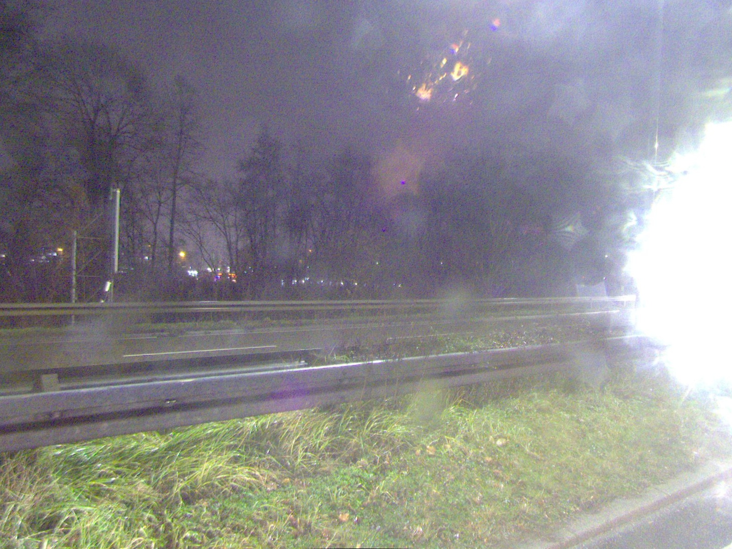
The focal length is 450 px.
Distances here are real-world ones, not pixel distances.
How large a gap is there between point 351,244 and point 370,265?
1.30 m

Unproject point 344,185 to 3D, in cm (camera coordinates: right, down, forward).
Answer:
(-187, -732, 3879)

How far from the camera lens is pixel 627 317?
6517 millimetres

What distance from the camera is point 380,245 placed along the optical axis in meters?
23.8

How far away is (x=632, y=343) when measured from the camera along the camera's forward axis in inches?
231

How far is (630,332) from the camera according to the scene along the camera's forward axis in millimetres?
5699

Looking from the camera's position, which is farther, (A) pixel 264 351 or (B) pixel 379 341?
(A) pixel 264 351

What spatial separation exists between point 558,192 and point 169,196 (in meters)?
27.4

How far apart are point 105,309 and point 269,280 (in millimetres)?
6847

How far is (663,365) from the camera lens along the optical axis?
627cm

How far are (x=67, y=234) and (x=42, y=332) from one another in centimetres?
284

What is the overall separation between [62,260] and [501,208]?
66.8 feet

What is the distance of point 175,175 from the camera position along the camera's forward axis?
41241 millimetres

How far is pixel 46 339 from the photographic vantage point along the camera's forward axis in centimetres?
1064

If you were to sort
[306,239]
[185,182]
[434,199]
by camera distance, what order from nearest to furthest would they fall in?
[306,239]
[185,182]
[434,199]

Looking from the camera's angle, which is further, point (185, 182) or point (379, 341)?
point (185, 182)

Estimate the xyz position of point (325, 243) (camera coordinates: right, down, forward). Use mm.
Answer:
(-2147, -1590, 23803)

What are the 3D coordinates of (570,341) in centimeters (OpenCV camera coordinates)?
(225, 70, 498)

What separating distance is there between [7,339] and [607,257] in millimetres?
39906

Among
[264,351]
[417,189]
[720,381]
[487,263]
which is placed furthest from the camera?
[417,189]

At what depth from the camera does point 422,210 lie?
51.9m

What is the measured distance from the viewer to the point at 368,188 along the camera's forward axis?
142ft

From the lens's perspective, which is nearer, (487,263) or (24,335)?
(24,335)
